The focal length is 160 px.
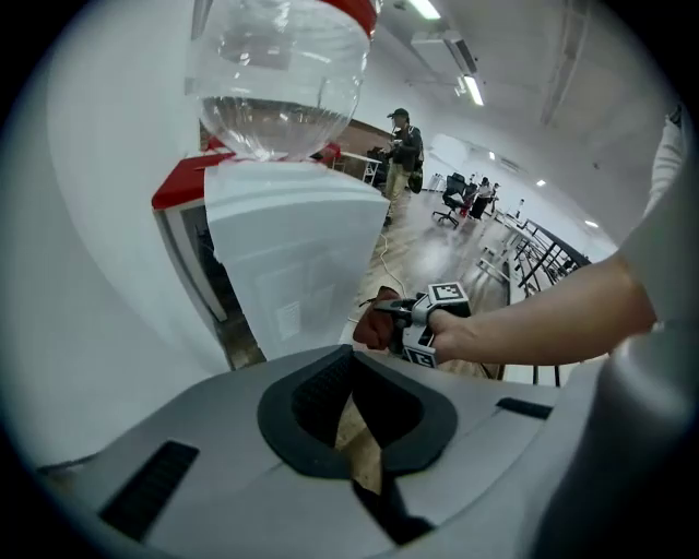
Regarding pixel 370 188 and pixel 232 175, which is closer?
pixel 232 175

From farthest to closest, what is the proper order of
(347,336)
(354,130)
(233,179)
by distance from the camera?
(354,130) > (347,336) > (233,179)

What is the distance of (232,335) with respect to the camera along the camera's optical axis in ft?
2.503

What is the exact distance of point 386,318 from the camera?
0.333 m

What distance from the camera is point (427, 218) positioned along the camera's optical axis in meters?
3.110

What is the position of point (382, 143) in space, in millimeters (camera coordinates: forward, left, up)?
(3162, -756, 3033)

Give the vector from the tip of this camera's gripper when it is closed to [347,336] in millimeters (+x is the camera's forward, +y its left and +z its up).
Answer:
(861, 21, -326)

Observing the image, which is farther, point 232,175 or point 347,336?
point 347,336

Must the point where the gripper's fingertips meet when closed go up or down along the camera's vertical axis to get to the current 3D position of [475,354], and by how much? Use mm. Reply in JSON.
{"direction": "down", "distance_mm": 63}

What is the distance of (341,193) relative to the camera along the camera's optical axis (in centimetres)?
21.6

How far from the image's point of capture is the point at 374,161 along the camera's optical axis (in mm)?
2646

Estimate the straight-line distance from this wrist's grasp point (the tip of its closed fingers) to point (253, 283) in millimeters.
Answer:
165

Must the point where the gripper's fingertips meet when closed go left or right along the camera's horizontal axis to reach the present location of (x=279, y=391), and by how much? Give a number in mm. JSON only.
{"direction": "left", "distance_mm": 37}

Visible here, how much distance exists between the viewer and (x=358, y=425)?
1.889 ft

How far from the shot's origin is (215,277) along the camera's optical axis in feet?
3.256

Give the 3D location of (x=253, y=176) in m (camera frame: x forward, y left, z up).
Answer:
(0.175, 0.123, 0.127)

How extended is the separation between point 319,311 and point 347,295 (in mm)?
82

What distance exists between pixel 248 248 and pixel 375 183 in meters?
3.647

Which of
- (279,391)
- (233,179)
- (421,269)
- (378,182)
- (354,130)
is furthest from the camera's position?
(378,182)

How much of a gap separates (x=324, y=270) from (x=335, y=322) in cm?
24.1

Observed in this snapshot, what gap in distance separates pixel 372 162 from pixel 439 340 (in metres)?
3.274

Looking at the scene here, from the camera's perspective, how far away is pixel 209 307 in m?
0.701

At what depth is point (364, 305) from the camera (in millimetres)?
1178

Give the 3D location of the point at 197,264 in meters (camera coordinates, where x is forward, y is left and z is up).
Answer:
(0.543, 0.639, 0.043)

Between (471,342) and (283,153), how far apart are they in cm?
38.9

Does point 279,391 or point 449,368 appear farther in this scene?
point 449,368

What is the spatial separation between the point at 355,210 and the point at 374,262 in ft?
4.499
